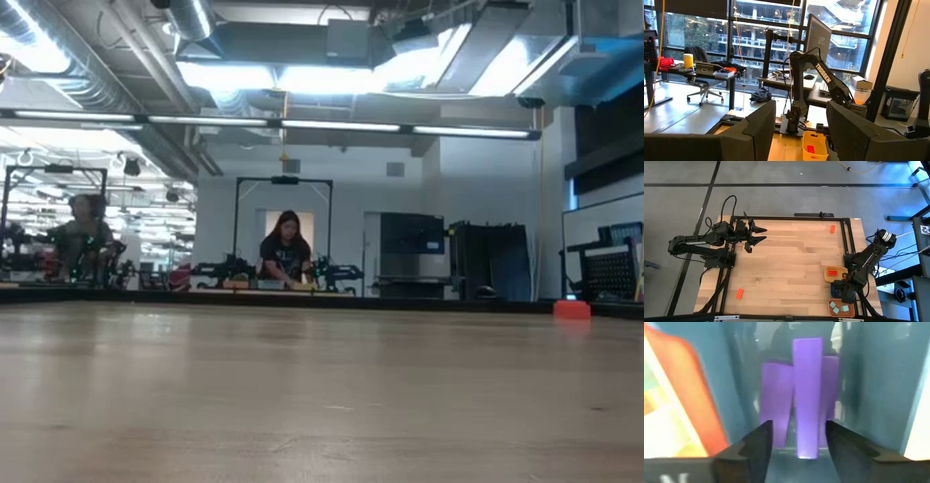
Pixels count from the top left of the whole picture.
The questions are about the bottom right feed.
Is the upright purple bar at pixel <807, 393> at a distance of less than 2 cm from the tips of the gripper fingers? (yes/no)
no
